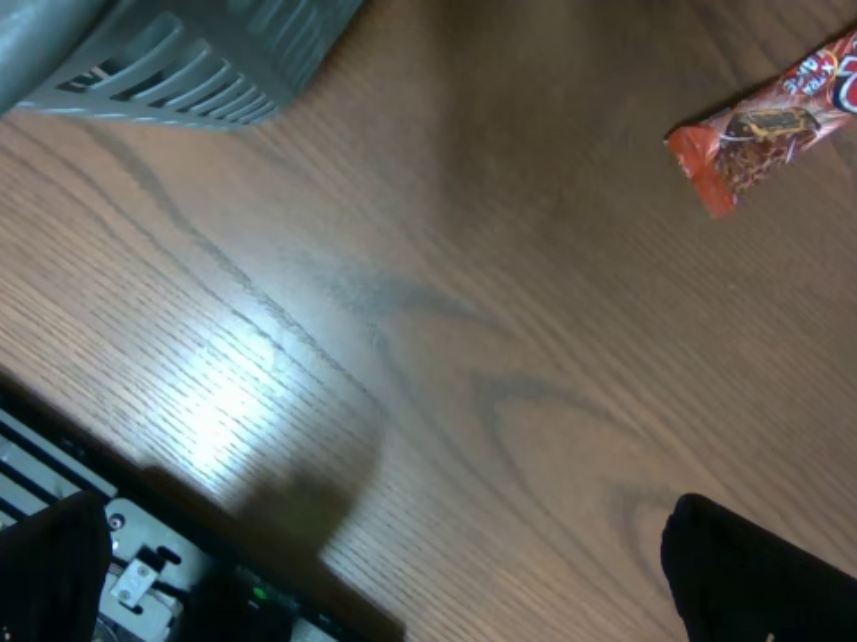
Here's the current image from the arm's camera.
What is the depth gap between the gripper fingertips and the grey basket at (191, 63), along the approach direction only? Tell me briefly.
0.086 meters forward.
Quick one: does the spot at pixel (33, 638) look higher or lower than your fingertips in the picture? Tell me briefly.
In the picture, the spot at pixel (33, 638) appears lower than the fingertips.
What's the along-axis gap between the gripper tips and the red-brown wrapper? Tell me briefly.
0.244 meters.
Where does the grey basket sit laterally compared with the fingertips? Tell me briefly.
Should be 0.047 meters to the left.
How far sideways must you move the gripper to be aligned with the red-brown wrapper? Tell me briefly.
Estimate: 0.183 meters to the right.
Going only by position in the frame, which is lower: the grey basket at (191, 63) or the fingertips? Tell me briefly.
In the frame, the fingertips appear lower than the grey basket at (191, 63).
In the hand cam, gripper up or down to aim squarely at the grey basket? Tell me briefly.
Up, in its own frame.
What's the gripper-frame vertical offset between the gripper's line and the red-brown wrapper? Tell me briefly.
Offset is 0.021 meters up.
